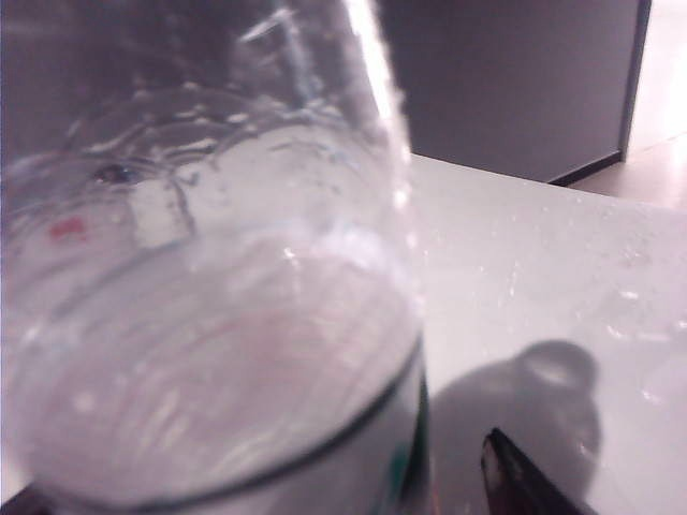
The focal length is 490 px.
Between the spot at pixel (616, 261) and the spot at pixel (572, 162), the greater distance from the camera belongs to the spot at pixel (572, 162).
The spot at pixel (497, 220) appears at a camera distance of 36 centimeters.
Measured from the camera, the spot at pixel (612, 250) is 31 centimeters away.
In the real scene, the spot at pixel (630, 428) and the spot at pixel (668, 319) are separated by 8 centimeters, point to point.
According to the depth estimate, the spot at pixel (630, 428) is 20 centimeters from the camera.
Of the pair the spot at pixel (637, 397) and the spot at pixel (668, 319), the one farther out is the spot at pixel (668, 319).
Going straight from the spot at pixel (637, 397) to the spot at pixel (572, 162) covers 220 centimeters.
